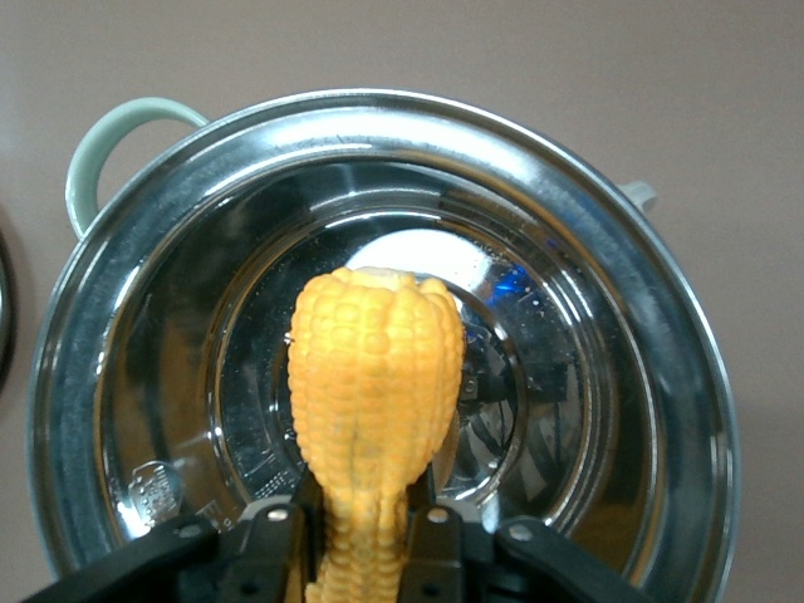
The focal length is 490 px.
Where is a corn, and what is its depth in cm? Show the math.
Pixel: (373, 405)
Edge pixels: (297, 435), (446, 435)
Apparent size = 446 - 297 = 149 px
Actual size ≈ 4.3 cm
Depth = focal length · actual size / apparent size = 490 · 4.3 / 149 = 14.1 cm
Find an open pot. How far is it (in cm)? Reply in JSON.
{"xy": [152, 202], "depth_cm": 16.7}
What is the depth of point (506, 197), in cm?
15.8
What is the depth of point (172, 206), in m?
0.169
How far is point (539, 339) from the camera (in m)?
0.221
